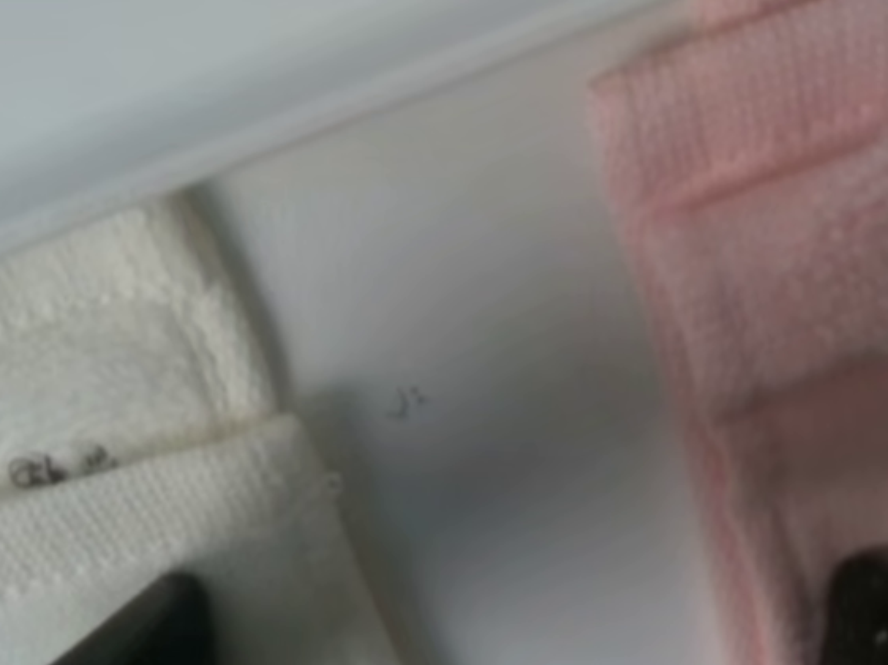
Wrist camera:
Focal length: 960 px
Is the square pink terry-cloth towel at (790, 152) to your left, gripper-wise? No.
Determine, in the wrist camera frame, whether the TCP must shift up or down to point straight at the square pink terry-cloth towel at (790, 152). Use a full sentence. For the fingers to point right at the square pink terry-cloth towel at (790, 152), the wrist-cam view says move up.
